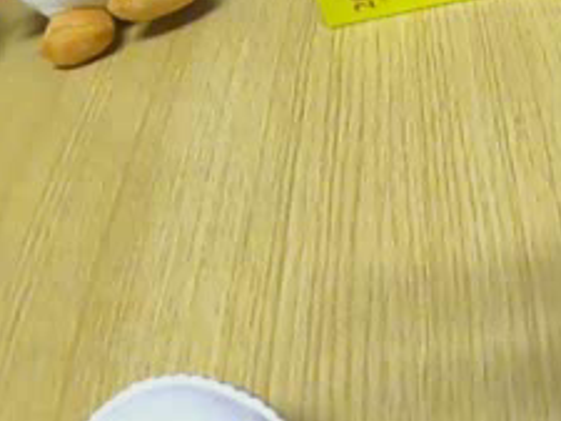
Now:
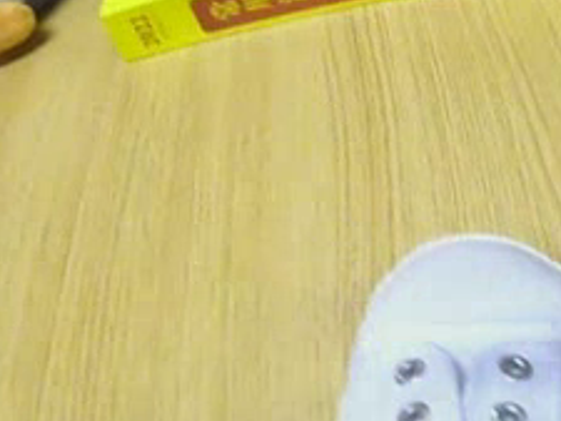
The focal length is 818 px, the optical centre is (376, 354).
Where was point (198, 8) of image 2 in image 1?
out of view
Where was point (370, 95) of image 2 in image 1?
out of view
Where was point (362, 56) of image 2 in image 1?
out of view
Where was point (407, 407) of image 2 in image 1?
out of view
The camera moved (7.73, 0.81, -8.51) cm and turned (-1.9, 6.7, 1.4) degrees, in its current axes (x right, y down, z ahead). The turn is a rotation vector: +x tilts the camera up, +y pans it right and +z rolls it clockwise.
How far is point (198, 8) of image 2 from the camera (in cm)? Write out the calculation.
Match in image 1: out of view, so can't triangulate
Depth by eye ≈ 40.0 cm
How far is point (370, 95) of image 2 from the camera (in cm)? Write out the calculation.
Match in image 1: out of view, so can't triangulate
Depth by eye ≈ 36.6 cm
